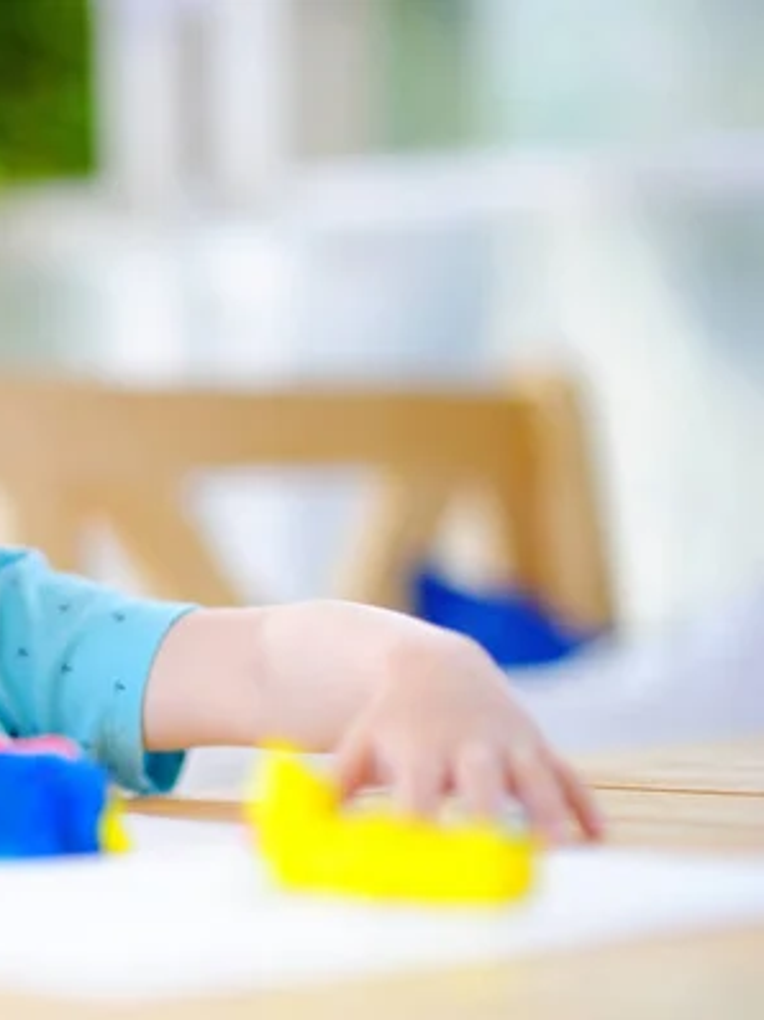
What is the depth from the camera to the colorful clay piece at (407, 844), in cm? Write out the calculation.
Opposite edges: (249, 797), (526, 893)
Real span across the line of sight ~ 8.1 cm
Span in the image = sqrt((526 - 249)**2 + (893 - 797)**2) = 293 px
Focal length ~ 4420 px
Depth = focal length * real span / span in the image = 4420 * 8.1 / 293 = 122.2 cm
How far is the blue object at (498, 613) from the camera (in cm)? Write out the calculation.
Opposite edges: (417, 570), (562, 659)
Real span across the line of sight ~ 11.8 cm
Span in the image = sqrt((562 - 417)**2 + (659 - 570)**2) = 170 px
Depth = focal length * real span / span in the image = 4420 * 11.8 / 170 = 306.8 cm
